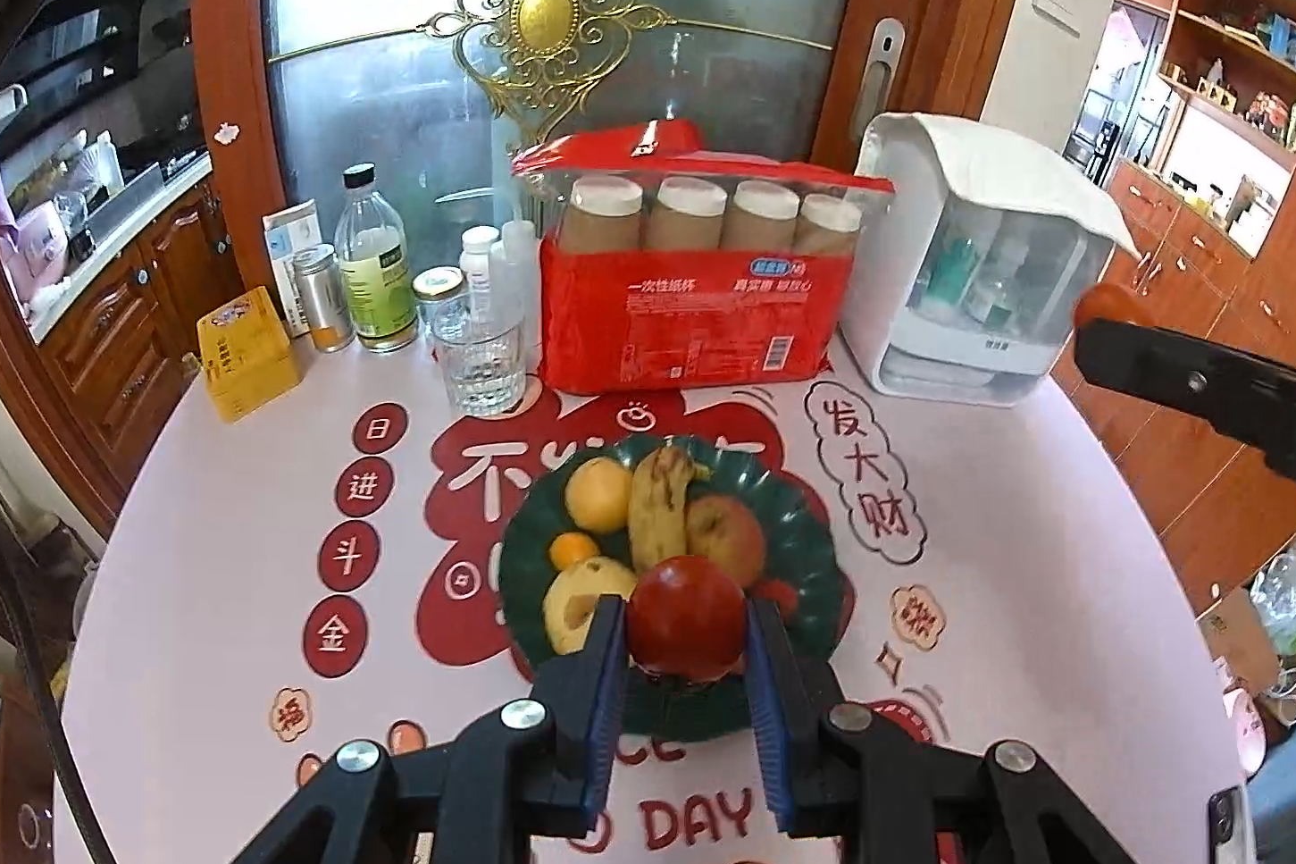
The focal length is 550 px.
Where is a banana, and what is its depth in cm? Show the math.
Pixel: (662, 503)
Edge pixels: (627, 507), (686, 513)
Span in pixels = √((686 - 627)² + (513 - 507)²) = 59 px
True span ≈ 3.6 cm
Distance from the camera = focal length · true span / span in pixels = 550 · 3.6 / 59 = 33.6 cm
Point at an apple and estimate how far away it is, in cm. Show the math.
Pixel: (726, 534)
Edge pixels: (687, 507), (765, 561)
Span in pixels = √((765 - 687)² + (561 - 507)²) = 95 px
True span ≈ 6.2 cm
Distance from the camera = focal length · true span / span in pixels = 550 · 6.2 / 95 = 35.9 cm
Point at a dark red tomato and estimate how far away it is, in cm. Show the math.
Pixel: (684, 618)
Edge pixels: (686, 555), (686, 680)
Span in pixels = 680 - 555 = 125 px
True span ≈ 2.7 cm
Distance from the camera = focal length · true span / span in pixels = 550 · 2.7 / 125 = 11.9 cm
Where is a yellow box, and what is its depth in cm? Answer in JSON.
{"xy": [246, 351], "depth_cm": 42.4}
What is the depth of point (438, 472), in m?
0.424
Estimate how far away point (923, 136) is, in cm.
36.8
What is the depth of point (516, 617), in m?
0.328
